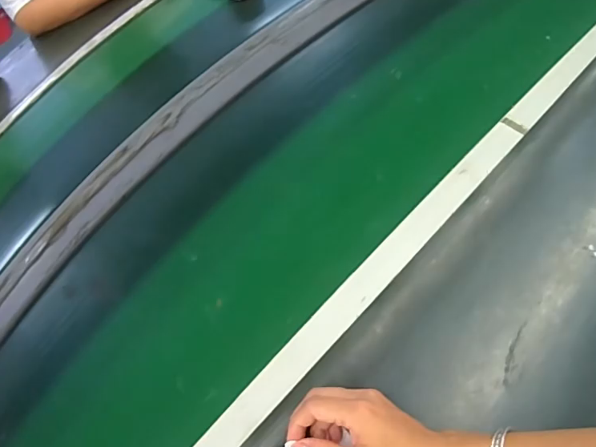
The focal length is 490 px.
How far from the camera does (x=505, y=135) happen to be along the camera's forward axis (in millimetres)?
520

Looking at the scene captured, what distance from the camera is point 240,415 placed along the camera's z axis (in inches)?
16.29

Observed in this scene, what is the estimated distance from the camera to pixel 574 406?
373 mm

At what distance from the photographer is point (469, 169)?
502 mm

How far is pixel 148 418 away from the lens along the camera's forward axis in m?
0.44

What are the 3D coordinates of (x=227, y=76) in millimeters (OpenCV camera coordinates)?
(-102, -212, 682)

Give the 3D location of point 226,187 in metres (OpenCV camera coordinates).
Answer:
(-0.084, -0.043, 0.573)

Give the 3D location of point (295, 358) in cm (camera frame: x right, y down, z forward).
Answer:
(-0.3, 12.1, 43.2)

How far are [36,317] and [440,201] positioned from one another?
49.1 cm

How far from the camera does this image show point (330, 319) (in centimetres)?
44.5

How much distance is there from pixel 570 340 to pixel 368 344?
0.19m

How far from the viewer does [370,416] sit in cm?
34.0

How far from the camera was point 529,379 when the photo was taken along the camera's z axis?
391mm

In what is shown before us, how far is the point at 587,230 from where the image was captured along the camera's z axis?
0.46 meters
